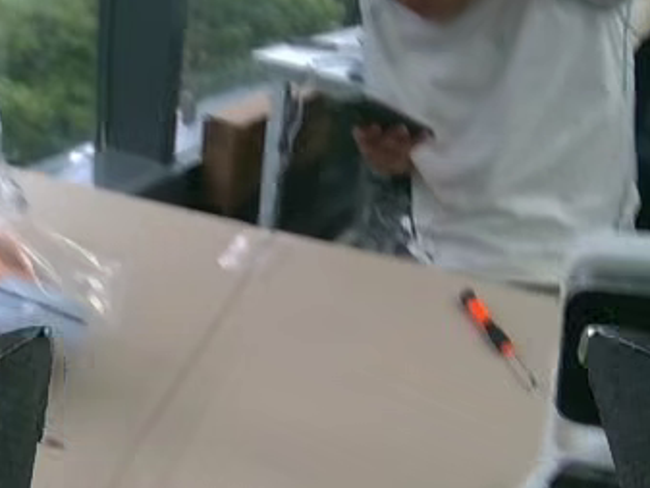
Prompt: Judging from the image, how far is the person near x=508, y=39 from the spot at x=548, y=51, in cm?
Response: I get 5.1 centimeters.

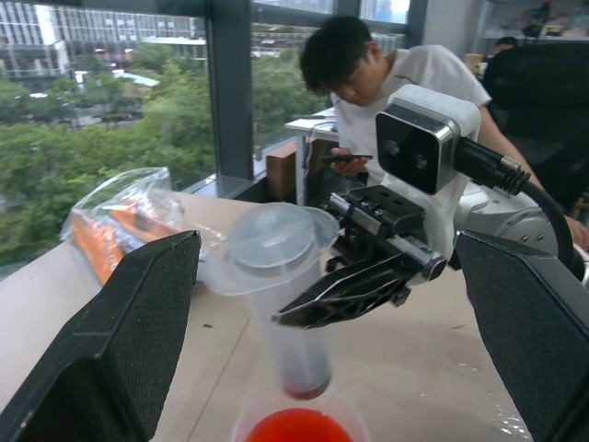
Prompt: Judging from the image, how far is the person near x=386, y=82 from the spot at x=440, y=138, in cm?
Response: I get 89.2 centimeters.

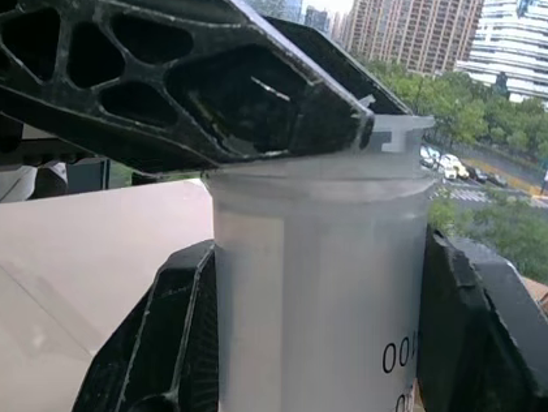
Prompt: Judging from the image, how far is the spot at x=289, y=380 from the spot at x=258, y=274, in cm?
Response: I get 1.8 centimeters.

